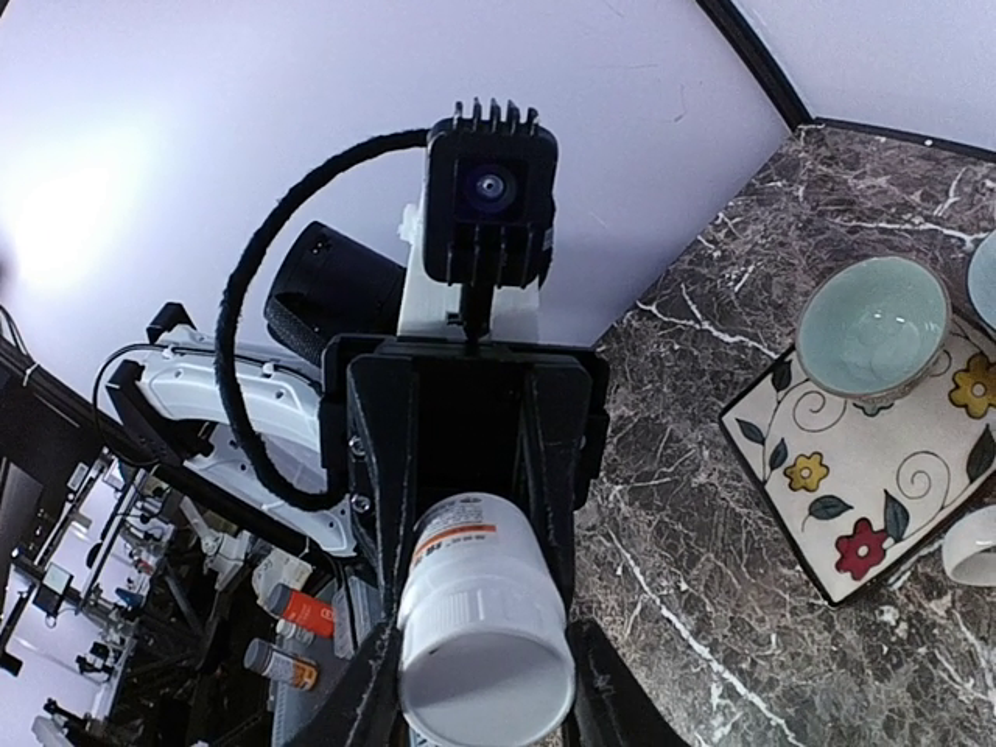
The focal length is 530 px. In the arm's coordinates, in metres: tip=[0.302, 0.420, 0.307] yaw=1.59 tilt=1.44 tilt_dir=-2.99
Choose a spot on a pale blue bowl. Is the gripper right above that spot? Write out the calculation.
Pale blue bowl: pixel (873, 327)
Going straight down, the gripper lands at: (839, 741)
Error right in the image: about 0.155 m
Error up in the image: about 0.236 m
Image right, in the arm's axes = (cos(yaw), sin(yaw)) = (cos(1.59), sin(1.59)) = (-0.019, 1.000)
Image up, in the arm's axes = (-sin(yaw), cos(yaw)) = (-1.000, -0.019)
Move = error right * image right + error up * image up = 0.155 * (-0.019, 1.000) + 0.236 * (-1.000, -0.019) = (-0.239, 0.151) m
Goal = tip + move = (0.302, 0.420) + (-0.239, 0.151) = (0.063, 0.571) m
Distance to move = sqrt((-0.239)^2 + 0.151^2) = 0.283 m
Lined up (within 0.02 m)? 0.283 >= 0.02, so no
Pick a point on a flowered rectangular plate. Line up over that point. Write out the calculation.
Flowered rectangular plate: pixel (859, 483)
Going straight down, the gripper lands at: (839, 741)
Error right in the image: about 0.080 m
Error up in the image: about 0.154 m
Image right, in the arm's axes = (cos(yaw), sin(yaw)) = (cos(1.59), sin(1.59)) = (-0.019, 1.000)
Image up, in the arm's axes = (-sin(yaw), cos(yaw)) = (-1.000, -0.019)
Move = error right * image right + error up * image up = 0.080 * (-0.019, 1.000) + 0.154 * (-1.000, -0.019) = (-0.156, 0.077) m
Goal = tip + move = (0.302, 0.420) + (-0.156, 0.077) = (0.146, 0.497) m
Distance to move = sqrt((-0.156)^2 + 0.077^2) = 0.174 m
Already lined up (within 0.02 m)? 0.174 >= 0.02, so no
